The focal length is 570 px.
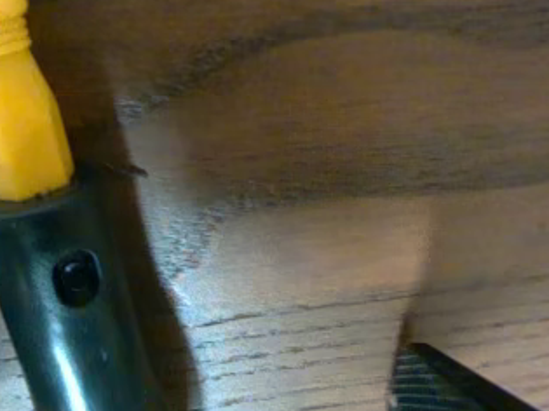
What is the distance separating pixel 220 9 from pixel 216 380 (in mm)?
61

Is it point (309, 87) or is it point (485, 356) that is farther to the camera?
point (485, 356)

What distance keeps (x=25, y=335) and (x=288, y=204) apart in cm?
4.1

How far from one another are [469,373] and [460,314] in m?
0.01

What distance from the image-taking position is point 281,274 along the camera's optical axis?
0.09 meters

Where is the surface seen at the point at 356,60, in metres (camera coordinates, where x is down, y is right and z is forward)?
(-0.019, 0.010, 0.078)

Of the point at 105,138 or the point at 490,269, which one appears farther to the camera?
the point at 490,269

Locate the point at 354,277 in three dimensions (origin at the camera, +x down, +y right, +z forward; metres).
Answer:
(0.011, 0.012, 0.093)

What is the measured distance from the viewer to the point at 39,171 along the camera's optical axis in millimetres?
65

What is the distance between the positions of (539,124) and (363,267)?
3.2 centimetres

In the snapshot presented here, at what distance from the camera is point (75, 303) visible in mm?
70

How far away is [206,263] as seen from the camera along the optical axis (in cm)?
8.7

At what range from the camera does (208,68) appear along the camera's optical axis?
7.4 cm

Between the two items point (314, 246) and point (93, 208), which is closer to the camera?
point (93, 208)

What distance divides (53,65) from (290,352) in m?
0.06

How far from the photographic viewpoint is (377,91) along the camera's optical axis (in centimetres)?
8.0

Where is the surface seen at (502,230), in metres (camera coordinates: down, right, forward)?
(0.004, 0.034, 0.094)

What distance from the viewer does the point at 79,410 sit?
0.07m

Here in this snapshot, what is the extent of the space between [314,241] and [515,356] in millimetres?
43

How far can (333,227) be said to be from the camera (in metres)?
0.09

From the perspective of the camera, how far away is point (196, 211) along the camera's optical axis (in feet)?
0.27
